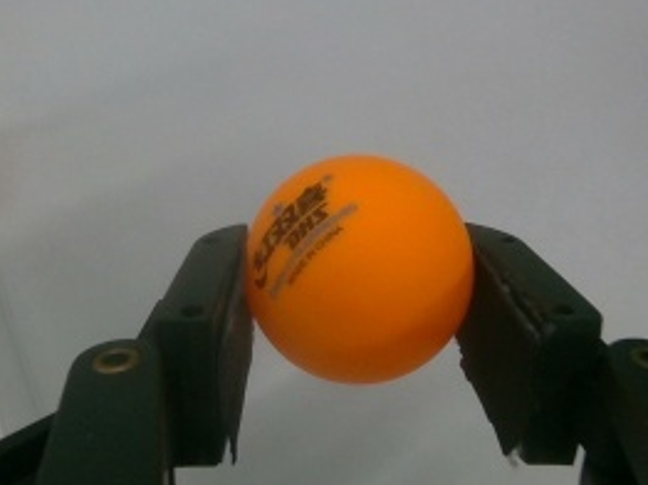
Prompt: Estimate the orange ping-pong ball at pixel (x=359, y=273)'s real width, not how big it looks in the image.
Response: 3.6 centimetres.

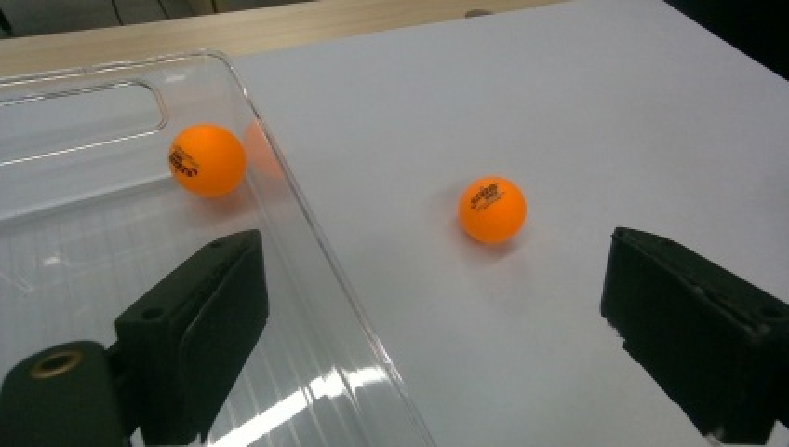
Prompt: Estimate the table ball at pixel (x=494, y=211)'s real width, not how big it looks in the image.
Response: 3.8 centimetres.

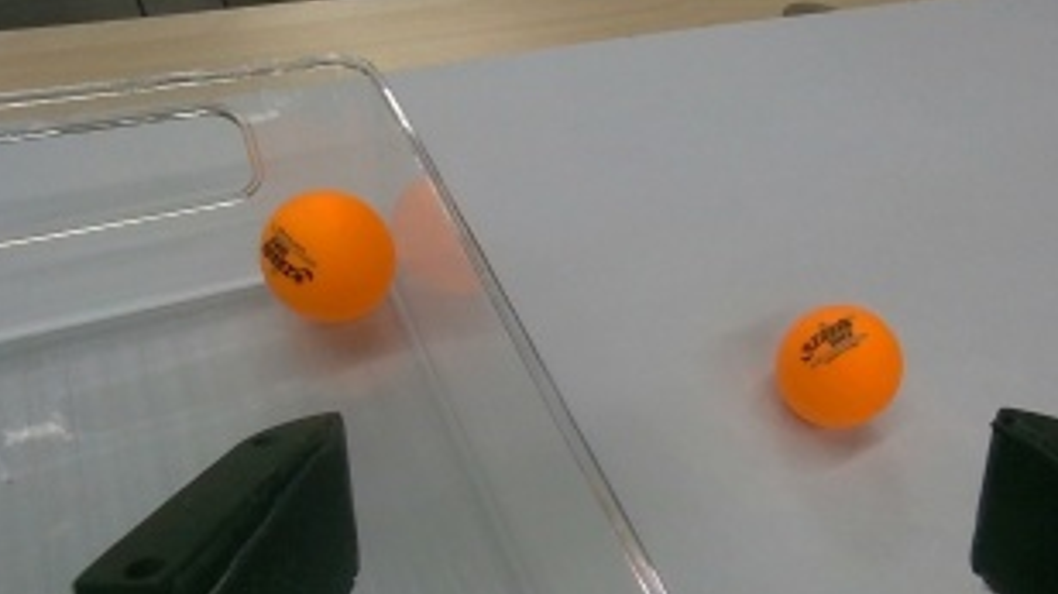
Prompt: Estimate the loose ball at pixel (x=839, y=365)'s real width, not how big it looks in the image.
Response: 3.8 centimetres.

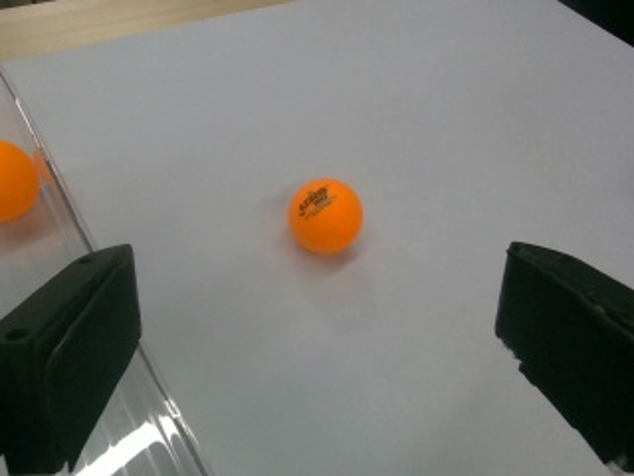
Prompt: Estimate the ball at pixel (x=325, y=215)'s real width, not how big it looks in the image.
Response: 3.8 centimetres.

